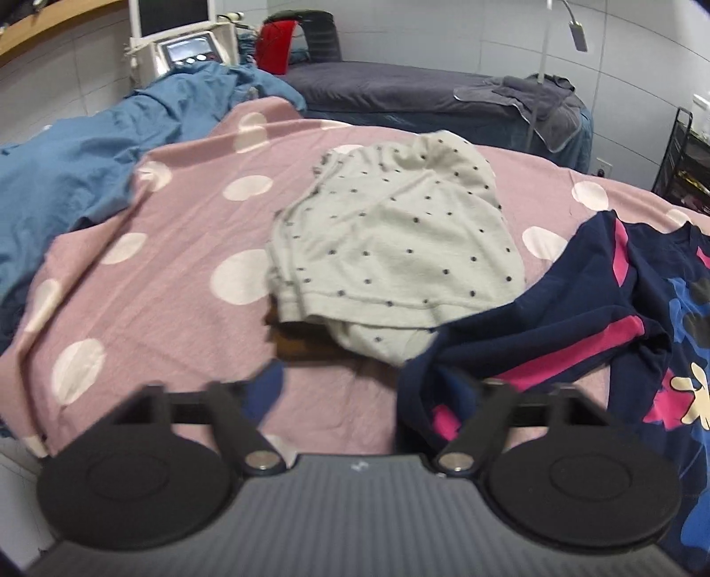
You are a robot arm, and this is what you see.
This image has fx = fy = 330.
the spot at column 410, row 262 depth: 245mm.
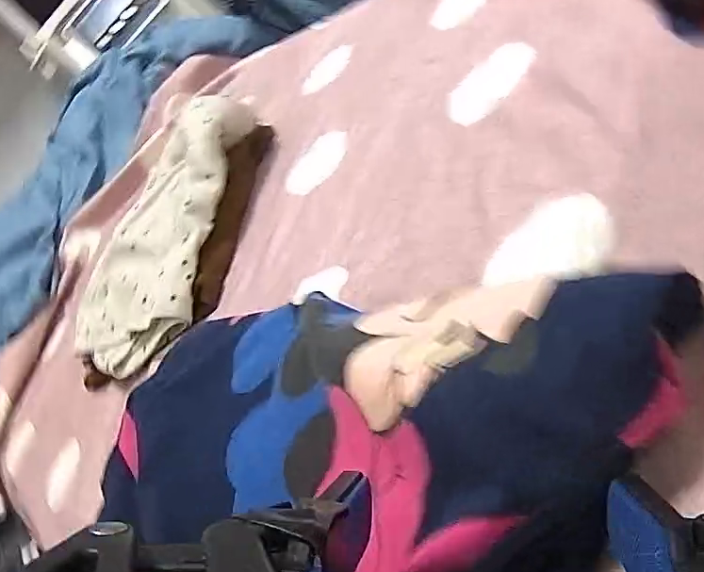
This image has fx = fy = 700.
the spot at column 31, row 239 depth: 1019mm.
